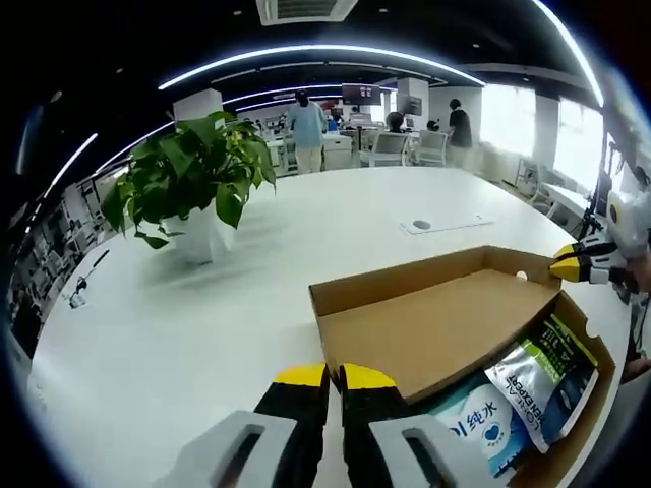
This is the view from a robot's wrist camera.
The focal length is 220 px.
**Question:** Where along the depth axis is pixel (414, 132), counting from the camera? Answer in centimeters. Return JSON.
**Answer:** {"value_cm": 279.6}

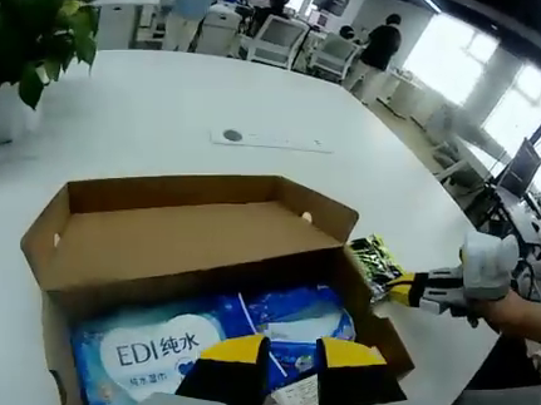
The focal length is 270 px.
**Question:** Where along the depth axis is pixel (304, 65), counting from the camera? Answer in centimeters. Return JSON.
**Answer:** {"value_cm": 318.9}

